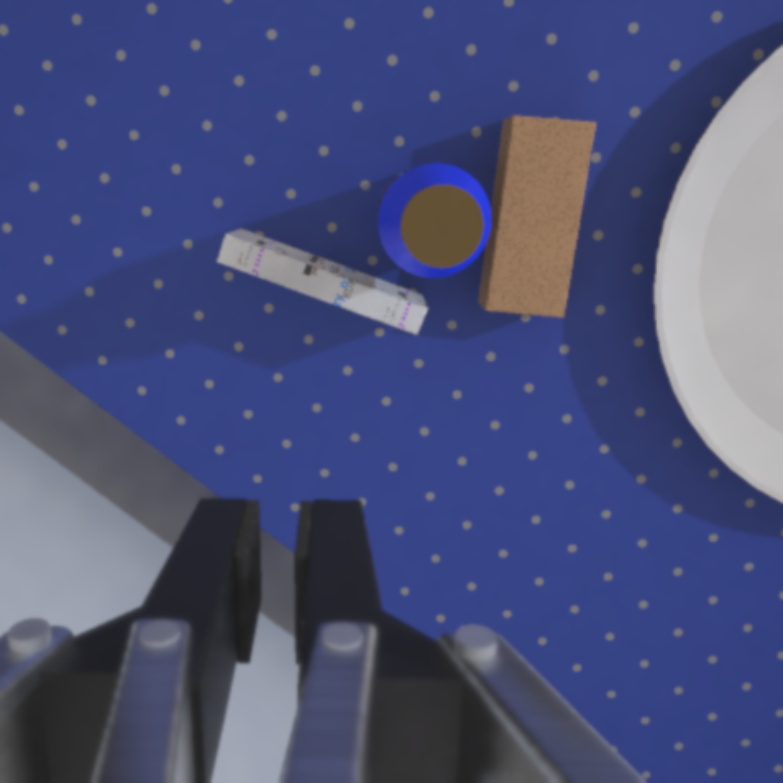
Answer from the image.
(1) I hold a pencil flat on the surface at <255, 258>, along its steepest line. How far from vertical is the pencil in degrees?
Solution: 90
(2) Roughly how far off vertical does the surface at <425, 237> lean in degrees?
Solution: 90
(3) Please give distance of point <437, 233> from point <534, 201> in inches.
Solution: 4
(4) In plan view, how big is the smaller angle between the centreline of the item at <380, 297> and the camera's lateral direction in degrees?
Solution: 21
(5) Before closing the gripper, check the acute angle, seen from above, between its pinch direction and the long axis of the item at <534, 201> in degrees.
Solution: 85
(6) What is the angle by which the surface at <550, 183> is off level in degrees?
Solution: 0
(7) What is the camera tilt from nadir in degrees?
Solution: 15
